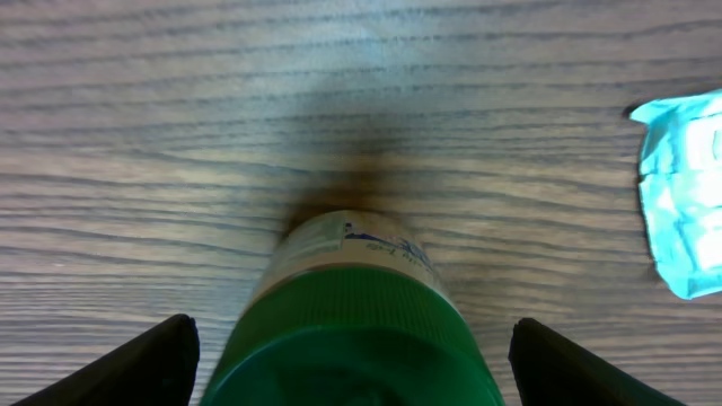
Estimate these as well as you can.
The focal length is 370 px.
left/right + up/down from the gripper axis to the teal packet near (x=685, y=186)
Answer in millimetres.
right: 121, up: 20
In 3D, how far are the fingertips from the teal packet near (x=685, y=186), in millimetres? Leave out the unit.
134
